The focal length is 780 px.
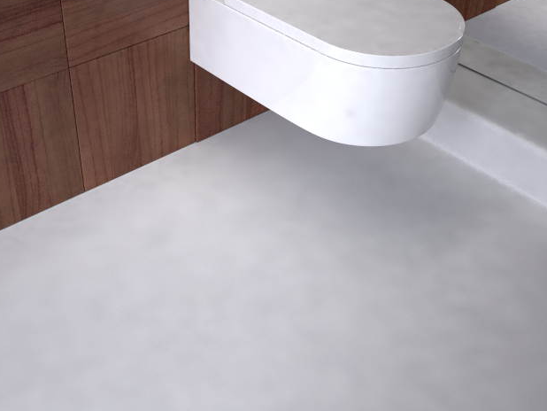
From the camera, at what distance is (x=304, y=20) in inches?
58.2

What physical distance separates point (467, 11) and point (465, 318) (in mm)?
801

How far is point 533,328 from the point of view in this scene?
1.50 m

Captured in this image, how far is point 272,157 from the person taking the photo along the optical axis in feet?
6.17

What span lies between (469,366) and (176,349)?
517 millimetres

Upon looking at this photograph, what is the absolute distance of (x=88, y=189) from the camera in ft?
5.73

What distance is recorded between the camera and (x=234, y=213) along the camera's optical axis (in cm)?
171

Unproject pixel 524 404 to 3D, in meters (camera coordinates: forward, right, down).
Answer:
(1.36, 0.42, 0.33)

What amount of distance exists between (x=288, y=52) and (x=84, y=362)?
0.68m

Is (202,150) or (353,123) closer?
(353,123)

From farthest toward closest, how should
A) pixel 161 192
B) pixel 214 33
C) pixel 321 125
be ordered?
1. pixel 161 192
2. pixel 214 33
3. pixel 321 125

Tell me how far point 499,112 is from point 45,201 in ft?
3.43

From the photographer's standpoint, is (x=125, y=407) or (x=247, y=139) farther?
(x=247, y=139)

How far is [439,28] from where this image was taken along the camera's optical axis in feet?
4.83

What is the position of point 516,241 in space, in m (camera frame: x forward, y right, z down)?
(1.69, 0.51, 0.07)

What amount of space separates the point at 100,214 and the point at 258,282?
39cm

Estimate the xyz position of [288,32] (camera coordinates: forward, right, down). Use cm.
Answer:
(147, 3, -33)

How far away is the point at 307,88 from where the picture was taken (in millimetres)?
1494

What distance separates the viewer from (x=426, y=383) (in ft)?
4.54

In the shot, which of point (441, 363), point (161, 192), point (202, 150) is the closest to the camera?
point (441, 363)

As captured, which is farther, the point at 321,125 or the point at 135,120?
the point at 135,120

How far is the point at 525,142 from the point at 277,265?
622mm

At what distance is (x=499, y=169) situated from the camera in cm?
184
